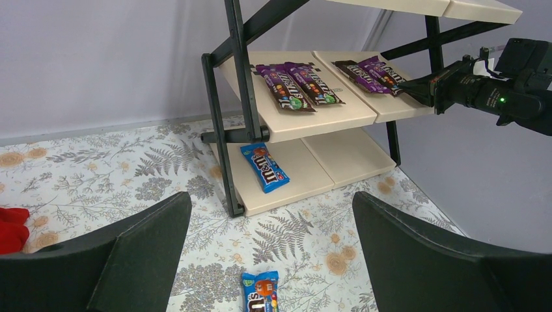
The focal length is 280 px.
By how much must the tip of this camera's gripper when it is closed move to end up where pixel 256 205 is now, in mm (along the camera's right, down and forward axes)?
(-40, 75, 410)

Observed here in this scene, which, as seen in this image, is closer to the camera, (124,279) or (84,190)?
(124,279)

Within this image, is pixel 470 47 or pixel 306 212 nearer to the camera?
pixel 306 212

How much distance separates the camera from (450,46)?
700 mm

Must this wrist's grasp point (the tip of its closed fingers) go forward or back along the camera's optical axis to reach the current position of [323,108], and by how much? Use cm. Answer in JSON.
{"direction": "forward", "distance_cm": 33.4}

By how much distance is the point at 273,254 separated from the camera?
52.7 cm

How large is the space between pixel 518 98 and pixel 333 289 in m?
0.435

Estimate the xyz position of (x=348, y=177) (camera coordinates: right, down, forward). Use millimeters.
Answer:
(175, 45, 690)

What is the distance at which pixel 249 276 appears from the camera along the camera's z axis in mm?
475

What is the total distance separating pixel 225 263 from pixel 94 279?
0.450 m

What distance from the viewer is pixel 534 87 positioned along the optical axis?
419mm

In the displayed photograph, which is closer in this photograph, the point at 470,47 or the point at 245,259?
the point at 245,259

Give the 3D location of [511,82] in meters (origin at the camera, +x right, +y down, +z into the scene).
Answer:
(0.376, -0.122, 0.444)

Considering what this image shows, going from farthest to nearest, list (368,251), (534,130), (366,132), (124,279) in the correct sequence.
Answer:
(366,132), (534,130), (368,251), (124,279)

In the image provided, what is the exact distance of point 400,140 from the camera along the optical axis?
0.875 m

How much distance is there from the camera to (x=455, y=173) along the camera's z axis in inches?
29.74

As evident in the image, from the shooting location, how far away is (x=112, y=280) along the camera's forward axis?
77 millimetres

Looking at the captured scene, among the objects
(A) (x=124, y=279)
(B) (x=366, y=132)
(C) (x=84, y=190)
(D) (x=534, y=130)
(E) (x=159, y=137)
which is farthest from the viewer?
(B) (x=366, y=132)

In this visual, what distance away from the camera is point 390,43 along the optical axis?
0.846 m

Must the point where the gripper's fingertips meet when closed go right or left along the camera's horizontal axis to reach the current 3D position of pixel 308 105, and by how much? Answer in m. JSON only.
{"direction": "right", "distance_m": 0.053}

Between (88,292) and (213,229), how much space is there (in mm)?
480

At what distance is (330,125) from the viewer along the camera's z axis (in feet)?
1.519

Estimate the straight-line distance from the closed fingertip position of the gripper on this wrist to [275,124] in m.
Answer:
0.282

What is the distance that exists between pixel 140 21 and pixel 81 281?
1.926 feet

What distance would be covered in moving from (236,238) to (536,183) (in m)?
0.666

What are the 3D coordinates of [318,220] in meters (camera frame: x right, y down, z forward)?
(0.089, 0.133, 0.609)

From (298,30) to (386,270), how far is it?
724 millimetres
